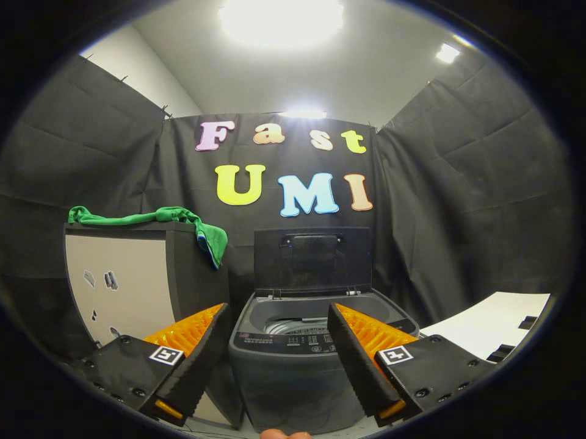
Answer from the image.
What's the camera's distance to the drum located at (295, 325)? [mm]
~509 mm
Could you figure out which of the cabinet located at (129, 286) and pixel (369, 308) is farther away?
Pixel (369, 308)
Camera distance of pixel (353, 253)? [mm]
~596 mm
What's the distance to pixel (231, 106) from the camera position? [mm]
~2574 mm
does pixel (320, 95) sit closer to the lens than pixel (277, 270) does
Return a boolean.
False
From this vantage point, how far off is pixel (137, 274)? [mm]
~250 mm
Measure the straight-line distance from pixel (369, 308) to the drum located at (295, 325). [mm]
~228 mm
